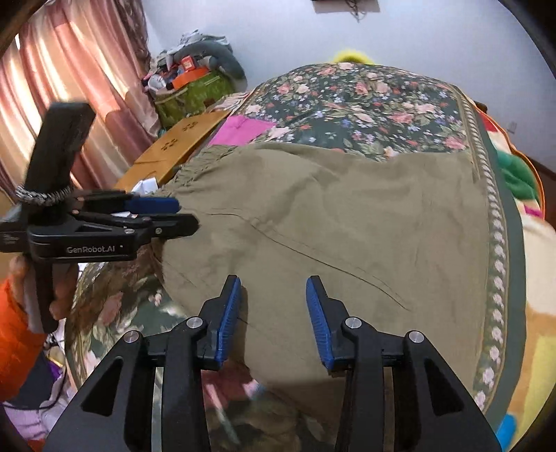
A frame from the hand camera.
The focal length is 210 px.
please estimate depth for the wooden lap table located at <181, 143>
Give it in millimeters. ~703 mm
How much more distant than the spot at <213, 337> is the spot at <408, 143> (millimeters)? ~246 mm
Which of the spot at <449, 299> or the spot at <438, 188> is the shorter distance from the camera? The spot at <449, 299>
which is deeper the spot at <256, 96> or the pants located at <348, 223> The spot at <256, 96>
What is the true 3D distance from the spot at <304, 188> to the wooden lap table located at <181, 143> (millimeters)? ~698 mm
